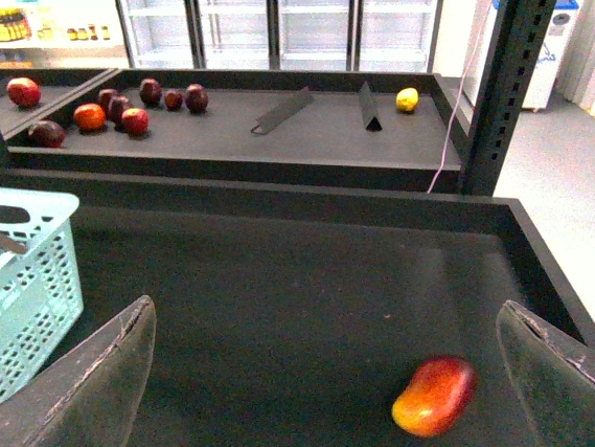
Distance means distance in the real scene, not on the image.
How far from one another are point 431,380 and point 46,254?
0.47 metres

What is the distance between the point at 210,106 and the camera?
1371 millimetres

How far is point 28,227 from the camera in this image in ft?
1.75

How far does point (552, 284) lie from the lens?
1.954ft

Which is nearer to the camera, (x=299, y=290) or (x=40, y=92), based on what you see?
(x=299, y=290)

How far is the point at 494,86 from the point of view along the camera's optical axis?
0.69 metres

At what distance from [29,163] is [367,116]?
2.955 ft

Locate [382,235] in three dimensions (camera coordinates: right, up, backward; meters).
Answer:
(0.161, -0.022, -0.796)

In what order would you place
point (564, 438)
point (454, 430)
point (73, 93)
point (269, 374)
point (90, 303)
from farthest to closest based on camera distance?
point (73, 93)
point (90, 303)
point (269, 374)
point (454, 430)
point (564, 438)

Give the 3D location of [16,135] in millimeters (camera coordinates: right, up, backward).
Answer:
(-747, 233, -1084)

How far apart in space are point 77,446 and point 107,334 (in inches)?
0.79

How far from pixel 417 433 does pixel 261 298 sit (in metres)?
0.30

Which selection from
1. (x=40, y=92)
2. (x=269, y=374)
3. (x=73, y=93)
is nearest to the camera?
(x=269, y=374)

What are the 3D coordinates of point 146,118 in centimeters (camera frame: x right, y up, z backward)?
(-43.9, 30.5, -120.2)

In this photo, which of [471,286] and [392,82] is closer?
[471,286]

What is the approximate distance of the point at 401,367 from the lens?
0.55 metres

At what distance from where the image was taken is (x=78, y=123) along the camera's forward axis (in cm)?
123.3

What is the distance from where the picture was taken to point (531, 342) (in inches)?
3.43

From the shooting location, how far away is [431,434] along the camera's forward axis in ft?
1.48

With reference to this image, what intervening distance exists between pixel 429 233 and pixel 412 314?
0.22 meters

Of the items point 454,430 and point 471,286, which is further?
point 471,286

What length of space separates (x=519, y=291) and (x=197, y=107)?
3.457 ft

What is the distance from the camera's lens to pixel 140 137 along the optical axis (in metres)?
1.18
